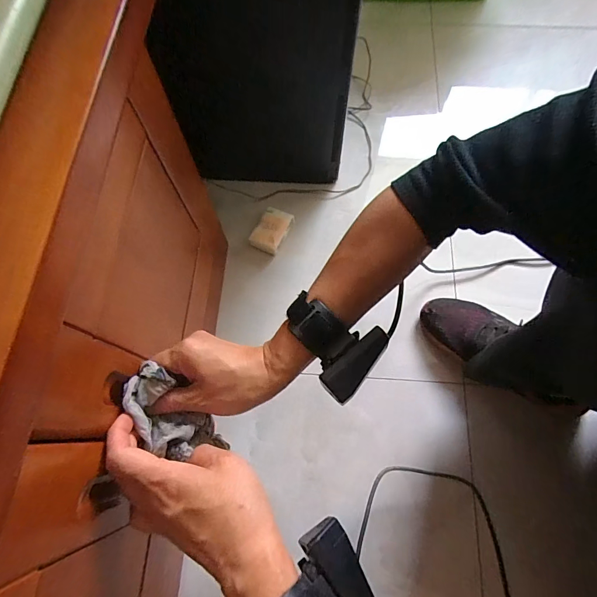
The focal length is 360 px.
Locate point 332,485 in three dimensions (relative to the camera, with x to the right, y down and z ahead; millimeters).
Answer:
(47, 256, 497)

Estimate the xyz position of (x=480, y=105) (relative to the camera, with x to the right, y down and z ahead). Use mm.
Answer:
(477, -506, 950)

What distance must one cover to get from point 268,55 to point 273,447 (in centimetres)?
54.3

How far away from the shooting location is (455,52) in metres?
0.827

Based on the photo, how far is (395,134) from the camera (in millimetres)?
1070

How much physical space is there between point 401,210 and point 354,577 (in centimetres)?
26.1

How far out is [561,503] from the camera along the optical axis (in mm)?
510

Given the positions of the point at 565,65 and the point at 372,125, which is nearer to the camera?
the point at 372,125

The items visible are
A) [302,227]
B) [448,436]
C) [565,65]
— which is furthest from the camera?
[565,65]

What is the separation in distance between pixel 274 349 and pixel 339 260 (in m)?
0.092

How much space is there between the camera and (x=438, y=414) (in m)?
0.533

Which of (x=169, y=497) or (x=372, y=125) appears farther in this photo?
(x=372, y=125)

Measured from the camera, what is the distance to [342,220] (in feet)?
2.093

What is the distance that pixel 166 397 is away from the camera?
11.76 inches

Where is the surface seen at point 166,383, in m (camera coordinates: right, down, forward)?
(-0.106, 0.068, 0.291)

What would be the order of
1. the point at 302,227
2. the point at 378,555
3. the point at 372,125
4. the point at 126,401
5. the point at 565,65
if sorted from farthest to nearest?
1. the point at 565,65
2. the point at 372,125
3. the point at 302,227
4. the point at 378,555
5. the point at 126,401

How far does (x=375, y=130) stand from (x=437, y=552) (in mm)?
712

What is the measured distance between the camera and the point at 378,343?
31.5 cm

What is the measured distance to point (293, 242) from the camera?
61.6cm

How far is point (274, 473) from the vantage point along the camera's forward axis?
503 mm

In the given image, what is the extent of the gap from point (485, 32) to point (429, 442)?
0.887 metres

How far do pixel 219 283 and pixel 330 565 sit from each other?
404 mm

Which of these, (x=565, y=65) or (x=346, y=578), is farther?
(x=565, y=65)
